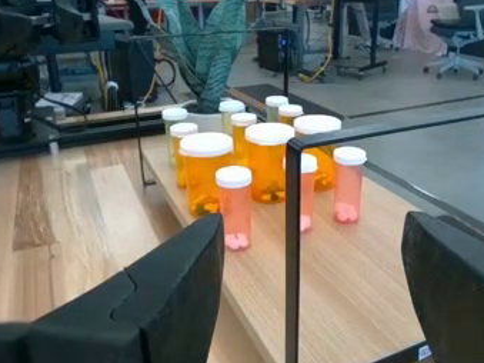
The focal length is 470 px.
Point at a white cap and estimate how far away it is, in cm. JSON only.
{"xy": [212, 143], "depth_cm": 39.1}
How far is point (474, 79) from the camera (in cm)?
492.9
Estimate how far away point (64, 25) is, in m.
0.542
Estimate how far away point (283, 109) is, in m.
0.512
